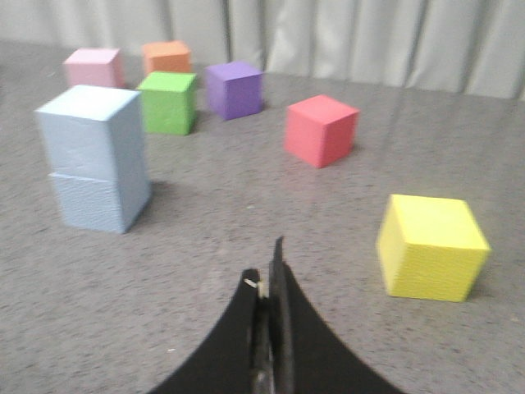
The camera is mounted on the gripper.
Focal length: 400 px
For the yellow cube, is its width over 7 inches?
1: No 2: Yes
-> 1
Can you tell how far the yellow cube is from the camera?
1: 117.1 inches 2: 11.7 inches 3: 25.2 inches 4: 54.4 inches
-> 2
